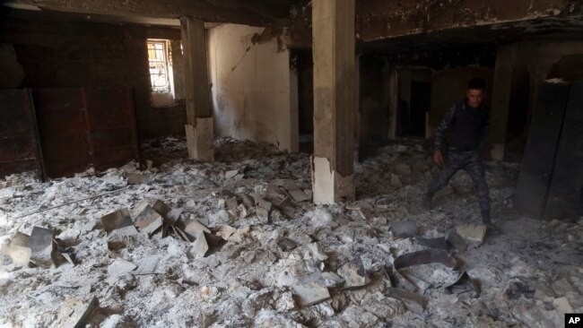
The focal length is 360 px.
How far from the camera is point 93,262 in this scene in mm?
3637

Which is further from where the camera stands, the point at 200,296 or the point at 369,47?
the point at 369,47

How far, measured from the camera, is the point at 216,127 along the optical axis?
38.7 feet

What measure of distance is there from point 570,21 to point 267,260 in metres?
4.62

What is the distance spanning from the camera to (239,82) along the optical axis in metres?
10.2

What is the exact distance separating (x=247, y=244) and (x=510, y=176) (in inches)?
181

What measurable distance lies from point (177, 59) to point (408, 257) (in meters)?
10.3

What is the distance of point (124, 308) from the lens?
113 inches

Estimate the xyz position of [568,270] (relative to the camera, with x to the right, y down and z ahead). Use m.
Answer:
(2.42, 0.93, 3.19)

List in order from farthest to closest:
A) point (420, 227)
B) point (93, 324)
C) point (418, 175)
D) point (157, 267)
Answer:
point (418, 175), point (420, 227), point (157, 267), point (93, 324)

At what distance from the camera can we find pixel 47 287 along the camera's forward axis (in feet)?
10.5

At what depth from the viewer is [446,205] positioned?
4938 millimetres

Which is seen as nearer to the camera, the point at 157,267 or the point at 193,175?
the point at 157,267

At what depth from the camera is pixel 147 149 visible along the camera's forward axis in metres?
9.64

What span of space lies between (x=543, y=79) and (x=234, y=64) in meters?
7.30

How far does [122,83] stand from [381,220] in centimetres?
909

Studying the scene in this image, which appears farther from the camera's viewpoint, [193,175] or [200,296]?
[193,175]

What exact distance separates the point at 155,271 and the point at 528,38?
6634 millimetres

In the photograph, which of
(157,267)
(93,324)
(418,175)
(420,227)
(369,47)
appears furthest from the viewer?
(369,47)

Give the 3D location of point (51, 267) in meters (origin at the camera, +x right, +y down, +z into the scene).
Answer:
(-2.33, 1.01, 3.55)

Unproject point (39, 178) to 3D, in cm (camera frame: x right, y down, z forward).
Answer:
(-444, 26, 641)

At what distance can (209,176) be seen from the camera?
6.68m

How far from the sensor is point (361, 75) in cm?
911
